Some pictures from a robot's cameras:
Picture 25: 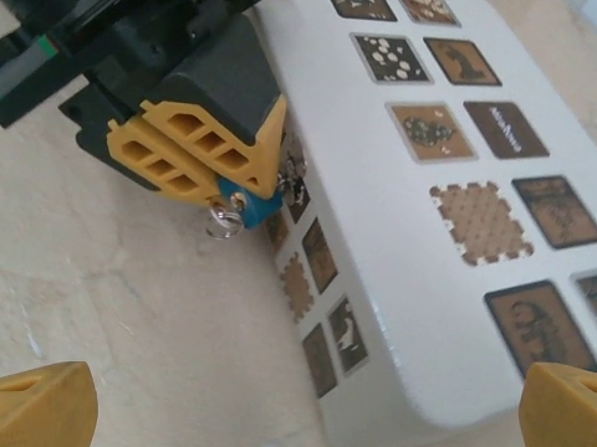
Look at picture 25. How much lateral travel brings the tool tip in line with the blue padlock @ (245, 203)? left: 2.6 cm
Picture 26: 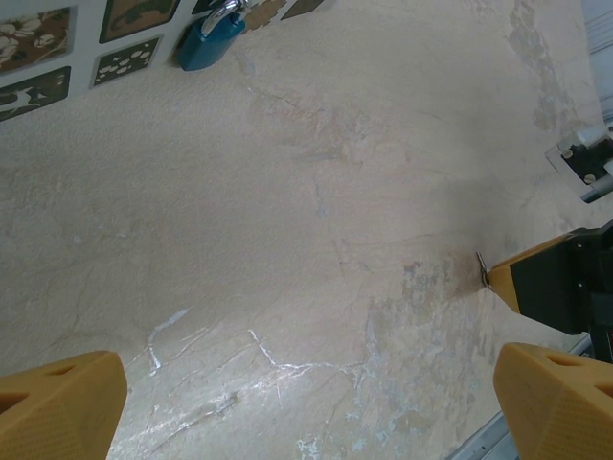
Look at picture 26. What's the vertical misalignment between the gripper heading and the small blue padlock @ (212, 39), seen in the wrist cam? up: 7.5 cm
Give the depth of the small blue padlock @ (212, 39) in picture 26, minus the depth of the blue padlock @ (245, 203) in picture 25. -4.7 cm
